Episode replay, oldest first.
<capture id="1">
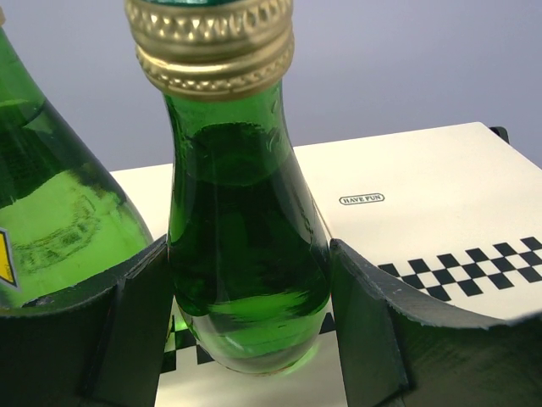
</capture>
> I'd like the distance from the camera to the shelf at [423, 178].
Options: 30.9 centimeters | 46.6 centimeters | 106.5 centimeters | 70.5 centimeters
30.9 centimeters
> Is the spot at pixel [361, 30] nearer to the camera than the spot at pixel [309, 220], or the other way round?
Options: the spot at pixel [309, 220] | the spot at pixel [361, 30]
the spot at pixel [309, 220]
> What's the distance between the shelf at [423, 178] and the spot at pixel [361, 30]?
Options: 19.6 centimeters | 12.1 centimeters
19.6 centimeters
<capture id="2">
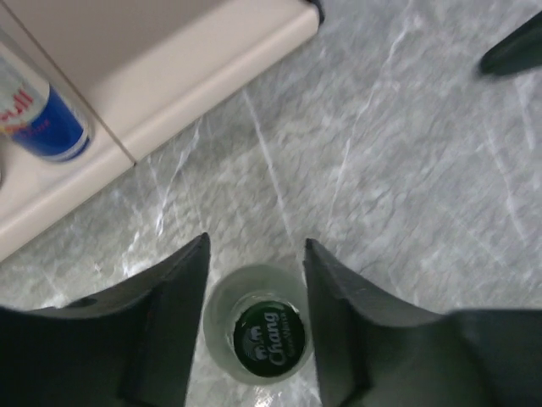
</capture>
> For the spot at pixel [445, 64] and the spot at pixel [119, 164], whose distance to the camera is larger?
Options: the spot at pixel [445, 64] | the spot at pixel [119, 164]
the spot at pixel [445, 64]
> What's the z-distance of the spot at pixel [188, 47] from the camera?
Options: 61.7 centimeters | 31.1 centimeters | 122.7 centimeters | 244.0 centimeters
31.1 centimeters
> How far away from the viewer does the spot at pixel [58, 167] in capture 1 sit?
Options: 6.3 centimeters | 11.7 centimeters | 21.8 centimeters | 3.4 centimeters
11.7 centimeters
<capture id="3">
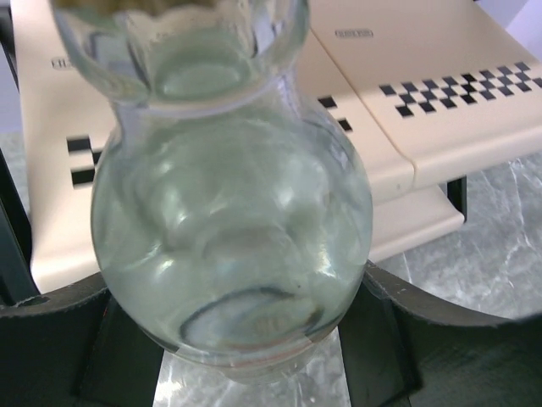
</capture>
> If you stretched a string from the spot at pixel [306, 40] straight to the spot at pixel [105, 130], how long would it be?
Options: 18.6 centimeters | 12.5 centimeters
18.6 centimeters
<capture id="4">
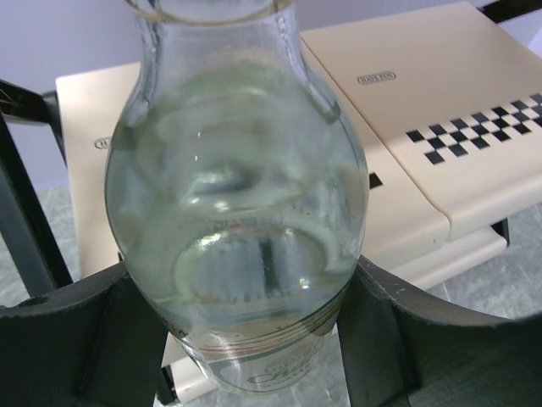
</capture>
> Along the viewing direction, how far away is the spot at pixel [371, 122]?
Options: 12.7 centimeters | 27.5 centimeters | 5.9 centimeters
27.5 centimeters
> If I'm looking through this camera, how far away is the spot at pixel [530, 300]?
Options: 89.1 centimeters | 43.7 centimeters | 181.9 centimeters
43.7 centimeters
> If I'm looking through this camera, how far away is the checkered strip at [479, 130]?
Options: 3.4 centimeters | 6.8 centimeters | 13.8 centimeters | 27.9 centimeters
27.9 centimeters
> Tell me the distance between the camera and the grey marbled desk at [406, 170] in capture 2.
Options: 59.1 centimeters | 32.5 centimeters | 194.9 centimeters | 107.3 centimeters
32.5 centimeters
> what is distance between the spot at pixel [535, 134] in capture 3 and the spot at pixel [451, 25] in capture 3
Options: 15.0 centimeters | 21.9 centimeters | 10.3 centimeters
15.0 centimeters
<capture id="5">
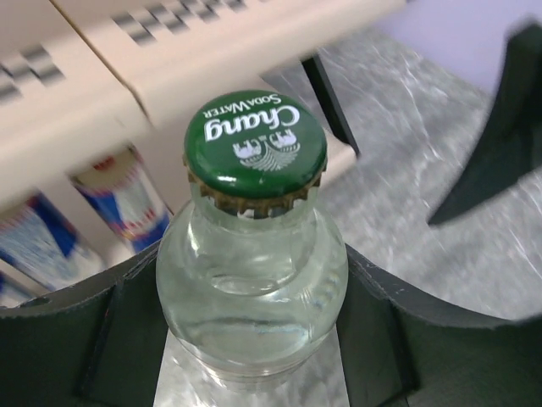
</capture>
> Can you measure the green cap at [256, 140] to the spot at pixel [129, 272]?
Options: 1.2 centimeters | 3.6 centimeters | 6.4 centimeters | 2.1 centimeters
6.4 centimeters
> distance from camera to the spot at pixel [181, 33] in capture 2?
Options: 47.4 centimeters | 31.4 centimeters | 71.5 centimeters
31.4 centimeters
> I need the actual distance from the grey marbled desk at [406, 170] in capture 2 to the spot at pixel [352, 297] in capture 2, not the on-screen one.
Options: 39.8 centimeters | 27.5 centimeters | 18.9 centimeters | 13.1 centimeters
27.5 centimeters
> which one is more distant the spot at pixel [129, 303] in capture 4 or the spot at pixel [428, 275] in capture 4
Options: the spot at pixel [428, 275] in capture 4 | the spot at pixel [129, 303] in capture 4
the spot at pixel [428, 275] in capture 4
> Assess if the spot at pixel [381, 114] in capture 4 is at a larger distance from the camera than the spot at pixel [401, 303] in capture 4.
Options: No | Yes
Yes
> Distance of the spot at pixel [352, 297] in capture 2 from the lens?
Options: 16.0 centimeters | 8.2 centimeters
8.2 centimeters
